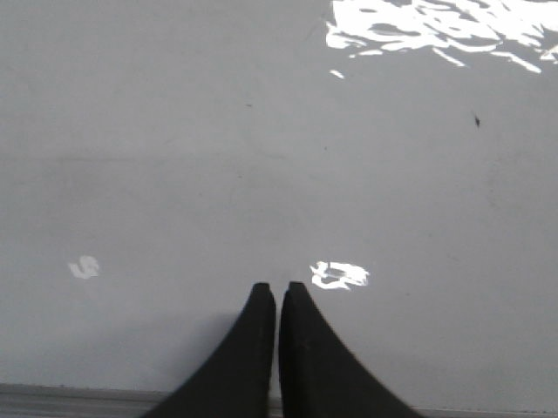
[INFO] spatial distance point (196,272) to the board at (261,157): 4.5 centimeters
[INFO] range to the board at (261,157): 14.8 centimeters
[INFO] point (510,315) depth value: 14.1 centimeters
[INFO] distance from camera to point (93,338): 14.3 centimeters
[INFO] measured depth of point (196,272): 14.5 centimeters
